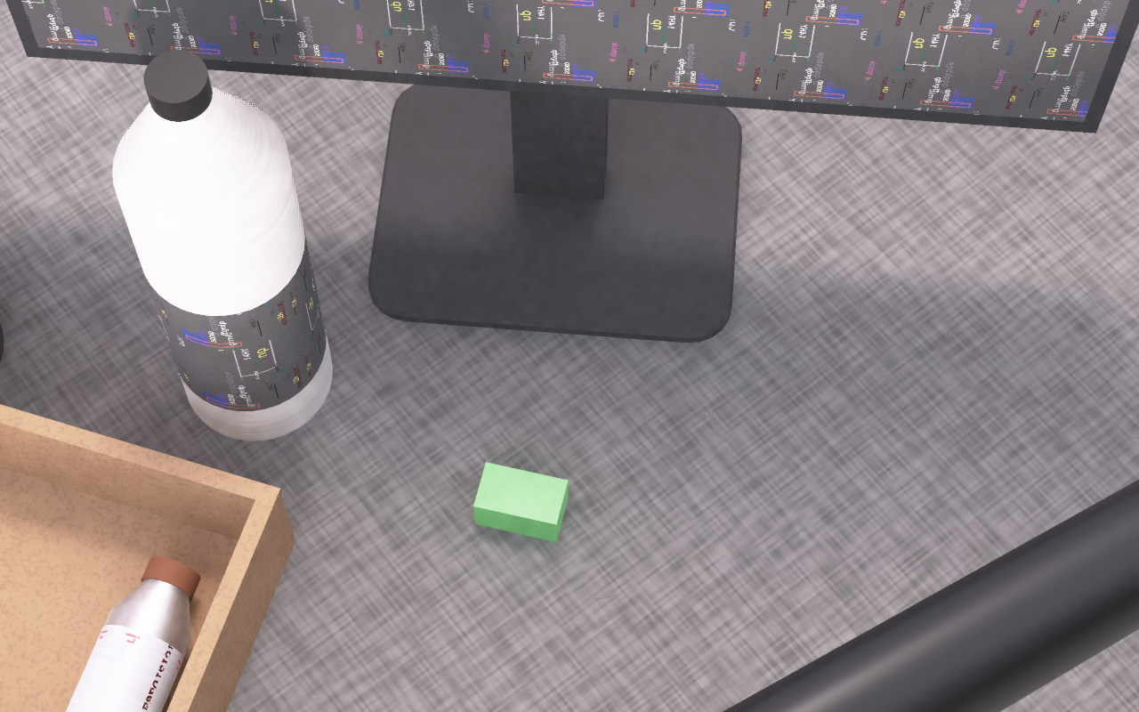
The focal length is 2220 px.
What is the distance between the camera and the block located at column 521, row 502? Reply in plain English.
Roughly 4.1 feet from the viewpoint.
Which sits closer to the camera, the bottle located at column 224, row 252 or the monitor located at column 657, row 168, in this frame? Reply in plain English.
The closer one is the bottle.
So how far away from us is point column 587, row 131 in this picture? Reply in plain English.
Depth: 4.2 feet.
